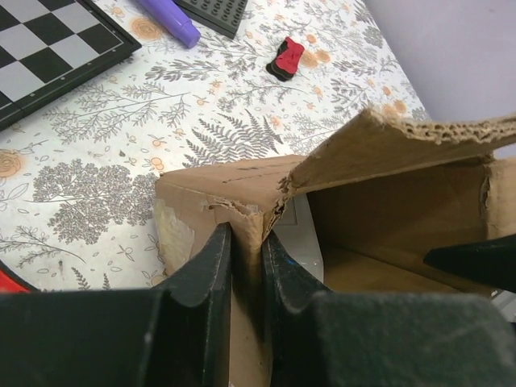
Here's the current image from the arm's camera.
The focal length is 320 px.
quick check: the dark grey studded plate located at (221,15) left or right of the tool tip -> Left, as far as I can tell.
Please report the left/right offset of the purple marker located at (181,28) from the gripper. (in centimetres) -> Approximately 9.4 centimetres left.
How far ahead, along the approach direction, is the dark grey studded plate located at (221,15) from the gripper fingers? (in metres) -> 0.415 metres forward.
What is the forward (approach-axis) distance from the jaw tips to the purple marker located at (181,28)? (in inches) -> About 14.0 inches along the axis.
